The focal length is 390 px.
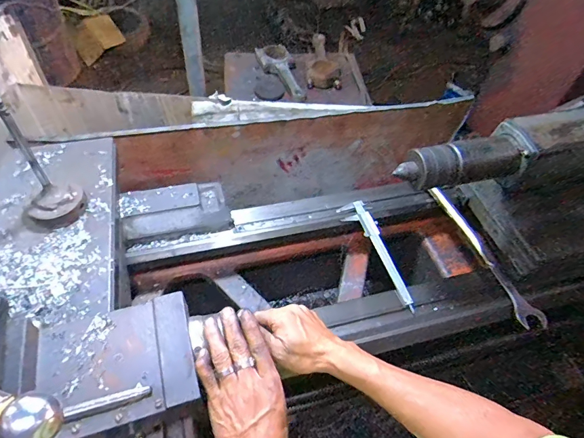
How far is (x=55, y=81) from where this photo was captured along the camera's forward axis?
225.2 centimetres

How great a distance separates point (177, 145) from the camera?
3.730 ft

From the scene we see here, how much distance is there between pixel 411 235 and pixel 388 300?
0.813ft

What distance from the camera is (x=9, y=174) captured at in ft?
2.146

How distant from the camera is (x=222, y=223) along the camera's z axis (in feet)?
2.395

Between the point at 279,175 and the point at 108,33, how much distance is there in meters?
1.885

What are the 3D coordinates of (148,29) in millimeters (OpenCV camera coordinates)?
(-927, -1221, 2480)

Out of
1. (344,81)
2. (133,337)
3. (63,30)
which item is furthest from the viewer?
(63,30)

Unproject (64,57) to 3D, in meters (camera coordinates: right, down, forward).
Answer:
(-1.317, -0.938, 2.231)

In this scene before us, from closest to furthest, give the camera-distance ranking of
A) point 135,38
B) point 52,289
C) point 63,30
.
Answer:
1. point 52,289
2. point 63,30
3. point 135,38

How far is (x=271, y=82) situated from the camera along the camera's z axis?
1.364 meters

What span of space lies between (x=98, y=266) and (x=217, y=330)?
0.247 m

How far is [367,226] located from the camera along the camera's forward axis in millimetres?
744

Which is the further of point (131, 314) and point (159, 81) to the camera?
point (159, 81)

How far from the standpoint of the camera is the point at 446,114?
122.4 cm

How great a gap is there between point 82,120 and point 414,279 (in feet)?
3.562

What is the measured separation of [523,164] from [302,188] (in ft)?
2.964

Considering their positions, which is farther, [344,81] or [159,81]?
[159,81]

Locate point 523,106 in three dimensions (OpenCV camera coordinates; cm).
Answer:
(63.6, -30.9, 106.0)

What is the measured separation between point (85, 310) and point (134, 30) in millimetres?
2475

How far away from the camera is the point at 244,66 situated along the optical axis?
4.655ft

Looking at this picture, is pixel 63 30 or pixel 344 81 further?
pixel 63 30

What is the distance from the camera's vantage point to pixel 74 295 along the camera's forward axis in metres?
0.535
